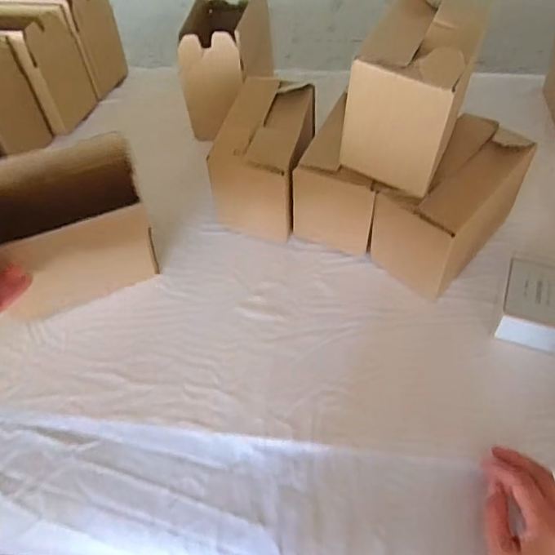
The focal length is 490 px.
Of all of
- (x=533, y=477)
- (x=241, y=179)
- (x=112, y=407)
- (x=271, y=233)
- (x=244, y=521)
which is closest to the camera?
(x=533, y=477)

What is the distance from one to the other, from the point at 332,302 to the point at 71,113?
0.563m

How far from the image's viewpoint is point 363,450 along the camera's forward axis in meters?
0.480

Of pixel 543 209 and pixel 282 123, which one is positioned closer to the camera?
pixel 282 123

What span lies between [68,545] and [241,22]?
65.3 cm

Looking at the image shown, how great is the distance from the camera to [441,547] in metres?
0.432

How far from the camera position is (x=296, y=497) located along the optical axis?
1.522 feet

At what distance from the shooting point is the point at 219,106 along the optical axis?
721 millimetres

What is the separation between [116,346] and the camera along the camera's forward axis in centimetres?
57.0

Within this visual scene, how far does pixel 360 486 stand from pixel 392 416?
7.9cm

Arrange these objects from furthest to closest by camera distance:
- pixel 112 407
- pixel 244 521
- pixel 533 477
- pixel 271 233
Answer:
pixel 271 233 > pixel 112 407 > pixel 244 521 > pixel 533 477

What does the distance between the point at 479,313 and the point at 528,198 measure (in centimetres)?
23.1

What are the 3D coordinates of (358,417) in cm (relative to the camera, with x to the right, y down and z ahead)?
(8.3, 14.3, 50.5)

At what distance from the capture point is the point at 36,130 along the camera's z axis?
30.60 inches

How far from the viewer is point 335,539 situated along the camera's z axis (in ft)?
1.449

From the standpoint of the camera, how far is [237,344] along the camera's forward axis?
559 millimetres

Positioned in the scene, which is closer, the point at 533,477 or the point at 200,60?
the point at 533,477

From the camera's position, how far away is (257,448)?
49.3 centimetres

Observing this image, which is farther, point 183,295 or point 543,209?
point 543,209

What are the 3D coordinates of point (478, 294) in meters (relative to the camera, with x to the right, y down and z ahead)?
(0.237, 0.020, 0.584)

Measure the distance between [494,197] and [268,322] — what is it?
0.283 metres

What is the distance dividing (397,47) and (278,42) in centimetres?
222.5

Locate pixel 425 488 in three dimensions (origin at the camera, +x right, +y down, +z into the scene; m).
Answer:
(0.136, 0.194, 0.456)
